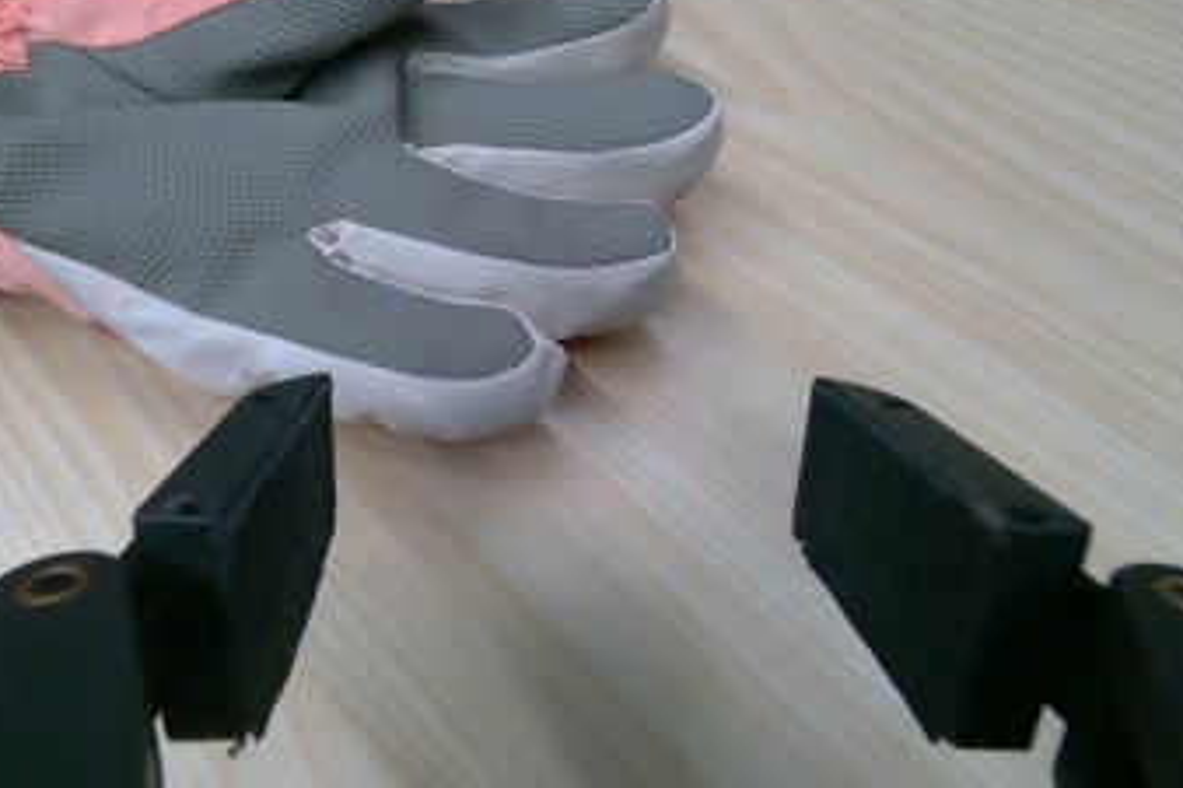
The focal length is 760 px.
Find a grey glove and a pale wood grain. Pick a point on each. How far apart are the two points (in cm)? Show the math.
Grey glove: pixel (397, 225), depth ≈ 14.2 cm
Pale wood grain: pixel (953, 222), depth ≈ 16.8 cm
Gap across the image ≈ 12.1 cm
Depth gap = 16.8 − 14.2 = 2.6 cm
Distance = √(gap across the image² + depth gap²) = √(12.1² + 2.6²) = 12.4 cm
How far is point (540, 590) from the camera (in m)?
0.14
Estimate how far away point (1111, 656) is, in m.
0.06
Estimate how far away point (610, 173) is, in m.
0.15
